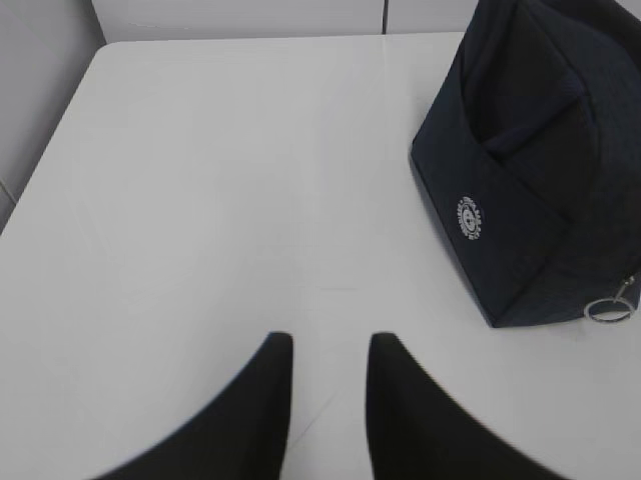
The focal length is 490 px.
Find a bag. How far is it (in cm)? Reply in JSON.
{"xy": [526, 149], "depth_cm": 31.9}
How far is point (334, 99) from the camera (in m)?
0.590
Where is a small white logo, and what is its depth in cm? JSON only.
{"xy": [471, 222], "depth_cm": 38.3}
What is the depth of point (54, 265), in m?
0.425
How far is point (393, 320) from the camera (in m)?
0.384
